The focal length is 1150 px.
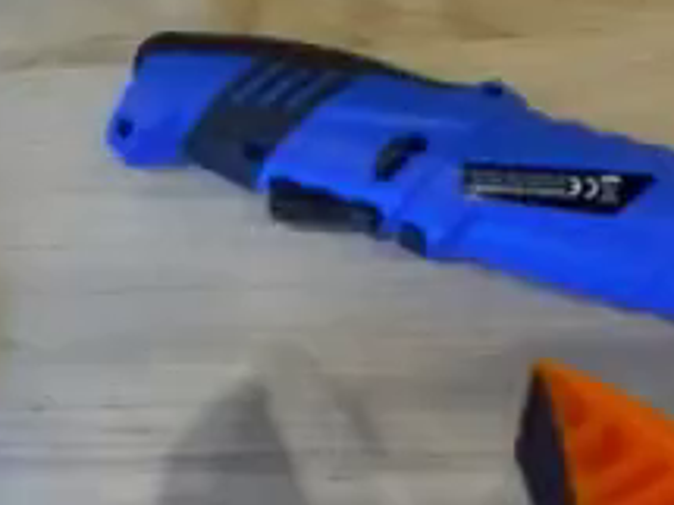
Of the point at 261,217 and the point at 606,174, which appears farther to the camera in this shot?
the point at 261,217

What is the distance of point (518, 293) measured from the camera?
0.365m

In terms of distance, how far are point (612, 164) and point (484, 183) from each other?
35 millimetres

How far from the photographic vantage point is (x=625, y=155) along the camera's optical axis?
1.088ft

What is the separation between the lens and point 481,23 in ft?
1.250

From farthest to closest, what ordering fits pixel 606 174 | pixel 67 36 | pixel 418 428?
pixel 67 36
pixel 418 428
pixel 606 174

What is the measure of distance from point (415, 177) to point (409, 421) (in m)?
0.079

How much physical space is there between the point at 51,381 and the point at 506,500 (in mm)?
150

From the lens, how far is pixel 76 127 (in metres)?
0.384

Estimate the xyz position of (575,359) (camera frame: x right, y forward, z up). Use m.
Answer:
(0.072, 0.360, -0.033)

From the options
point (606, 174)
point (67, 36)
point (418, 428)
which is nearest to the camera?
point (606, 174)

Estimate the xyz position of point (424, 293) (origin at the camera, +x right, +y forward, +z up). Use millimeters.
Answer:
(27, 367, -13)

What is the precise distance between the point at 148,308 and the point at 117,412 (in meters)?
0.035

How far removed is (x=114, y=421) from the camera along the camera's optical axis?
36.6 centimetres

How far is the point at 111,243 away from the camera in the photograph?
0.376 meters

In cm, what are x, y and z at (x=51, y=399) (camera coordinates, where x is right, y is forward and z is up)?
(-9.4, 36.8, -4.8)

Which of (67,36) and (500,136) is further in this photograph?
(67,36)

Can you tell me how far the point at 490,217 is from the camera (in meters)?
0.330

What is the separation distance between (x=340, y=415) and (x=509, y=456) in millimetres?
53

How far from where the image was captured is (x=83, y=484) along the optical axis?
36.2 centimetres

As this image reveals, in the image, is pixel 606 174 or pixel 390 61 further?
pixel 390 61

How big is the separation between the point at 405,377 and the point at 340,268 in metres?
0.041

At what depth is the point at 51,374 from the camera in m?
0.369
